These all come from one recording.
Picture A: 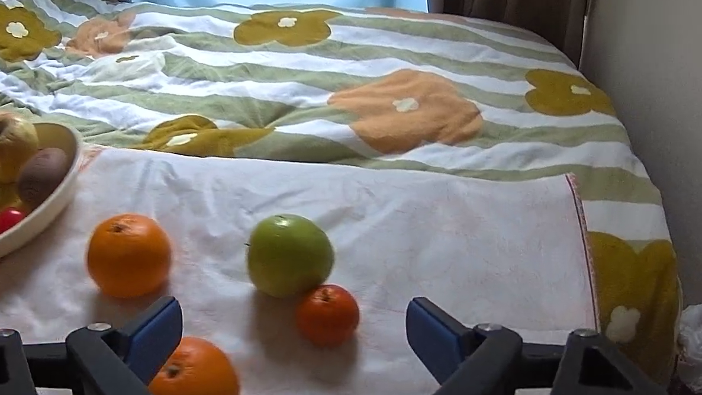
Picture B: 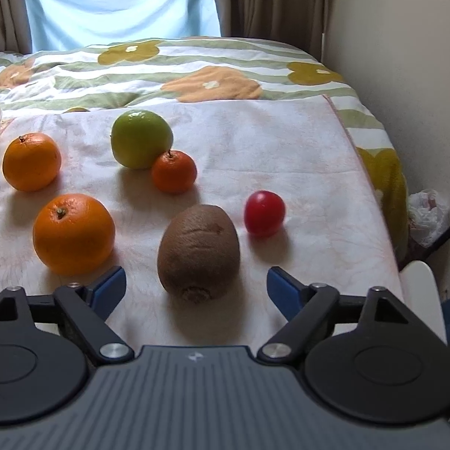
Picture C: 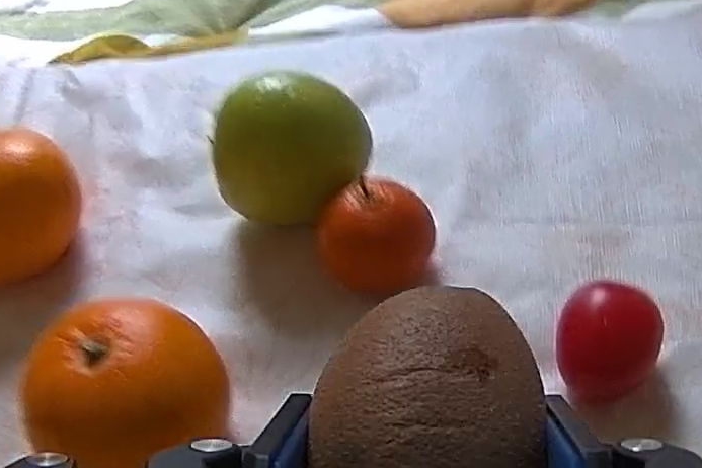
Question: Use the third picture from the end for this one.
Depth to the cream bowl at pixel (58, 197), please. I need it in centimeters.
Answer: 32.9 centimeters

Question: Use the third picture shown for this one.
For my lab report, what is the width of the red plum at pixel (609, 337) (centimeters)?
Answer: 3.0 centimeters

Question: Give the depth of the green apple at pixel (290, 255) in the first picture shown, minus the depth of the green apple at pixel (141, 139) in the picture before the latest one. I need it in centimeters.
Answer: 3.9 centimeters

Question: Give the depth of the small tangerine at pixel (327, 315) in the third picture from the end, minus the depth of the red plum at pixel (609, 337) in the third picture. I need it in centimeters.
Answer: 4.7 centimeters

